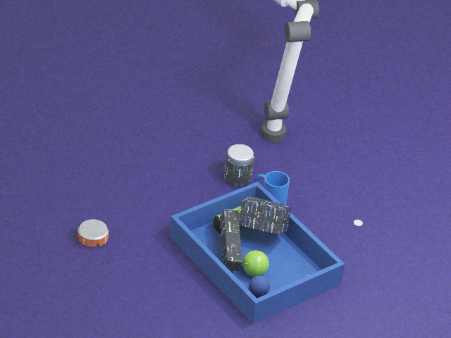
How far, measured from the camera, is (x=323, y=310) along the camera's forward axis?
14.279 ft

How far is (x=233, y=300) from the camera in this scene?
4.339 m

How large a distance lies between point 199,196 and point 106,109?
47.9 cm

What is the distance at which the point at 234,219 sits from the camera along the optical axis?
176.36 inches

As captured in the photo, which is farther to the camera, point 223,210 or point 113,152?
point 113,152

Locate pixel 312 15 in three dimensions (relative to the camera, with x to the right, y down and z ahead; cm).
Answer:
(26.3, -46.3, 490.6)

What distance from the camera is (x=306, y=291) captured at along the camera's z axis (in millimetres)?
4353

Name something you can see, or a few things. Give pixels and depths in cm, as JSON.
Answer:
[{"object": "can", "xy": [93, 233], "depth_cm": 446.3}, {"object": "jar", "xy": [239, 165], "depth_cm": 466.5}]

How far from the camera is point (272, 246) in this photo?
178.35 inches

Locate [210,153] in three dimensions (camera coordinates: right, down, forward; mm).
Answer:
(-45, -45, 4830)

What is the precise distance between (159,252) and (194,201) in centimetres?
24.2

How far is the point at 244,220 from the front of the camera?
14.704ft

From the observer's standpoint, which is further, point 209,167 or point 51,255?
point 209,167

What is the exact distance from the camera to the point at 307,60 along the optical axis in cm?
524.4

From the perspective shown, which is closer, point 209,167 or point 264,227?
point 264,227

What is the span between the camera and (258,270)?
4386mm

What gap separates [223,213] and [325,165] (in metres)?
0.474

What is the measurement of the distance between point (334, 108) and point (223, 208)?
66.0cm
